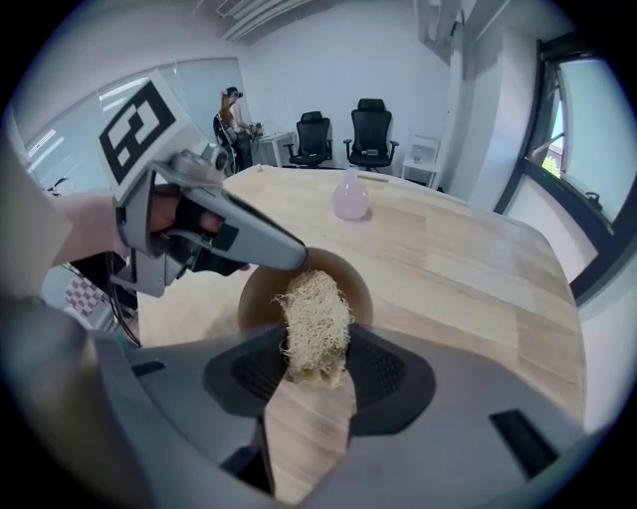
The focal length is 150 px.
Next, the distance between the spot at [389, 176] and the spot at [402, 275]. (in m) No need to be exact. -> About 0.41 m, straight-line.
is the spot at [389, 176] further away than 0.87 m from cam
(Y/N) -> N
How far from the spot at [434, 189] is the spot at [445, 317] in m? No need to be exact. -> 2.01 m or so.
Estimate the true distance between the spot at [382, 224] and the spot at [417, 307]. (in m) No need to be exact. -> Roughly 0.18 m in a straight line.
